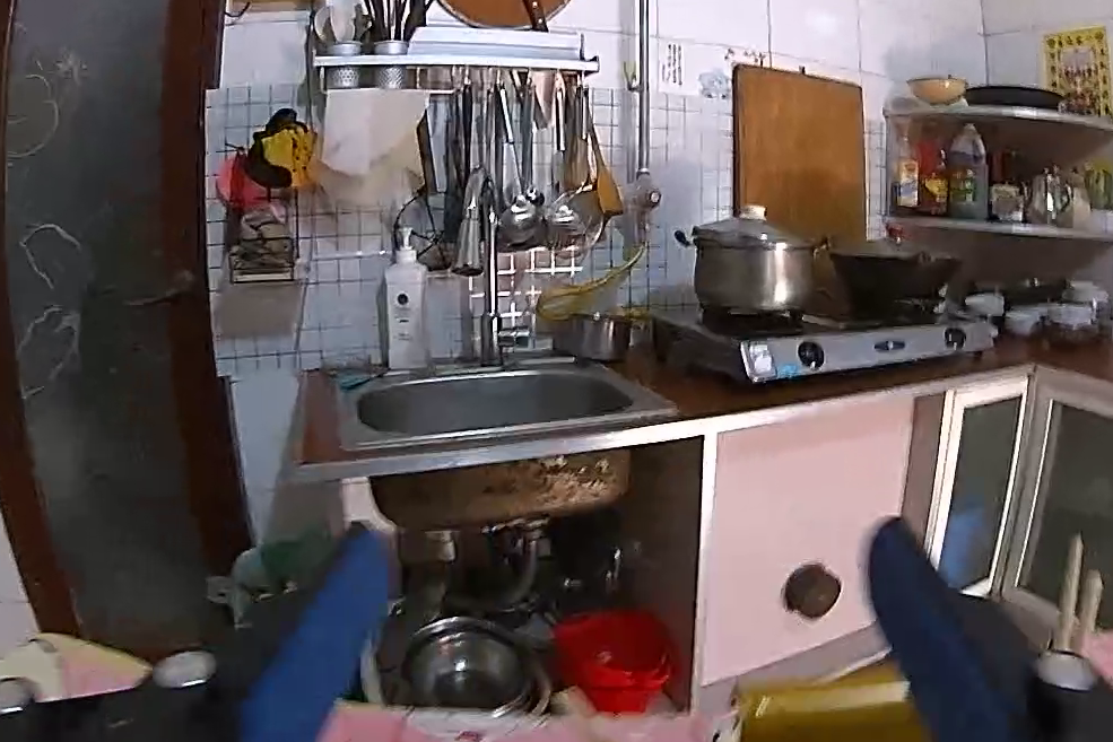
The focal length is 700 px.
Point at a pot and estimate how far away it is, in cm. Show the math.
Pixel: (750, 267)
Edge pixels: (696, 256), (814, 260)
Span in pixels = √((814 − 696)² + (260 − 256)²) = 118 px
Real span ≈ 23.2 cm
Distance = focal length × real span / span in pixels = 700 × 23.2 / 118 = 137.6 cm
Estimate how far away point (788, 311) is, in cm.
132.6
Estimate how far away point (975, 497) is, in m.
1.446
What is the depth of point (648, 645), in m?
1.252
